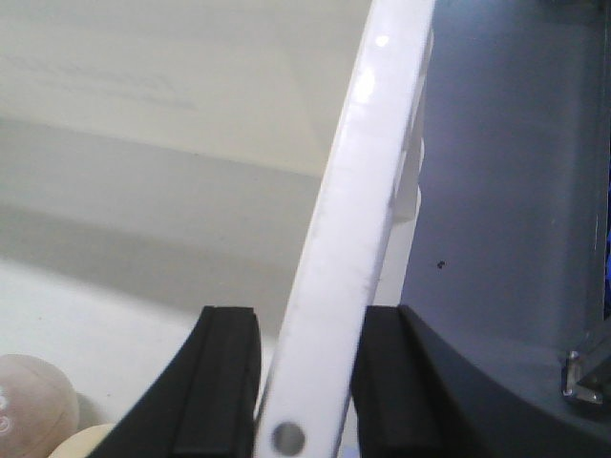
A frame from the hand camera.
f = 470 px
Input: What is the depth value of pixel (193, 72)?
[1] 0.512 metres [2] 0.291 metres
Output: 2
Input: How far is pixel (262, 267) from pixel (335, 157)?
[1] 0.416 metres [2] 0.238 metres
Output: 2
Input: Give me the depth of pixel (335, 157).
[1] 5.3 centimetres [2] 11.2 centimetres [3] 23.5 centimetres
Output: 2
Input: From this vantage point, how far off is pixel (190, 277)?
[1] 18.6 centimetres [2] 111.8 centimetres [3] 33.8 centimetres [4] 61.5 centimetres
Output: 3
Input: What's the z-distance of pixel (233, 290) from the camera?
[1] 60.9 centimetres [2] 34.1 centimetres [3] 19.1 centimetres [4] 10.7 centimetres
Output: 2
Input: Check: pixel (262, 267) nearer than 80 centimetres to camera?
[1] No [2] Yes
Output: 2
